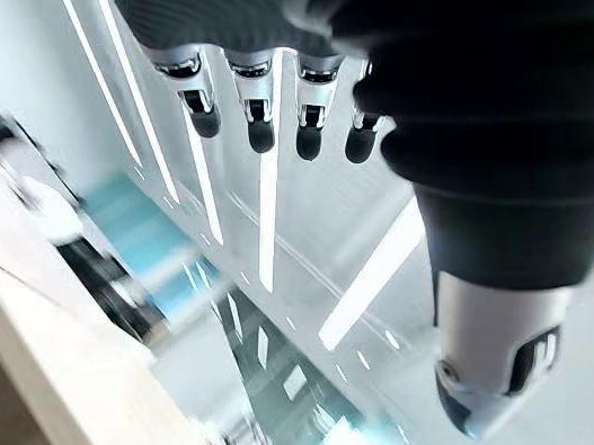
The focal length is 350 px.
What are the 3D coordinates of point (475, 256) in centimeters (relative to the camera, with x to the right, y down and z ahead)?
(3.8, 0.7, 7.6)

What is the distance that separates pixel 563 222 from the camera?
6.9 centimetres

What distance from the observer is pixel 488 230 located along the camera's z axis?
0.238 ft

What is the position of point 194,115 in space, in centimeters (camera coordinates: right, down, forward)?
(-4.7, -4.9, 16.3)

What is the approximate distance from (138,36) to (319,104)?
0.08 meters

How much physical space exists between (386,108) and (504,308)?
51mm

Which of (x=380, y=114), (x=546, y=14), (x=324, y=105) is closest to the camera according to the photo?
(x=546, y=14)

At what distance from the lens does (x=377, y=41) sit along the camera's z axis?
6.4cm

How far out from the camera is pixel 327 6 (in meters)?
0.06

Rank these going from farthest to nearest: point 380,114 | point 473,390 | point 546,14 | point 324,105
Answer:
point 324,105
point 473,390
point 380,114
point 546,14

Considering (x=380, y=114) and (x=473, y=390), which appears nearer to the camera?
(x=380, y=114)

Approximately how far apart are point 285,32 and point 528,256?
7.2cm

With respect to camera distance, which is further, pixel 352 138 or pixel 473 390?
pixel 352 138

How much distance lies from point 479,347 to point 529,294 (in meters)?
0.02

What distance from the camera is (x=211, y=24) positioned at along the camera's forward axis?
8.3 cm

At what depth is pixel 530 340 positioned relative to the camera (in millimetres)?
80

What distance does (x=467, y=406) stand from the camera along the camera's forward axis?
0.11 meters

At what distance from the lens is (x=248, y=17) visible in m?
0.08

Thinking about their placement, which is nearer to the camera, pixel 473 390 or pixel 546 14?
pixel 546 14

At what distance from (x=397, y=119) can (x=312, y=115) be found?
9.3 cm

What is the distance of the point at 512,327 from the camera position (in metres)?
0.08

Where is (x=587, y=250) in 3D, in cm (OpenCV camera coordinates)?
(5.9, 0.6, 7.4)
